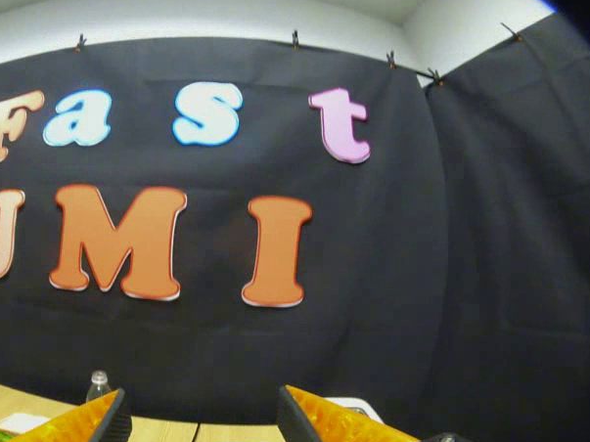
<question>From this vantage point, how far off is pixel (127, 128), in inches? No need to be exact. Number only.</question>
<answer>30</answer>
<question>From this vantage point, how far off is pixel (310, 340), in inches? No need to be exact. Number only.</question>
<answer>30</answer>
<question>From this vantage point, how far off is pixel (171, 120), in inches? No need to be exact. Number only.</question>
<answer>31</answer>
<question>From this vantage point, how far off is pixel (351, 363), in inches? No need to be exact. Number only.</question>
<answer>31</answer>
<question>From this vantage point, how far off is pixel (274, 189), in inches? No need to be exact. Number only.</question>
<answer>32</answer>
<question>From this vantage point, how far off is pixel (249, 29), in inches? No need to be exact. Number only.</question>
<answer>41</answer>
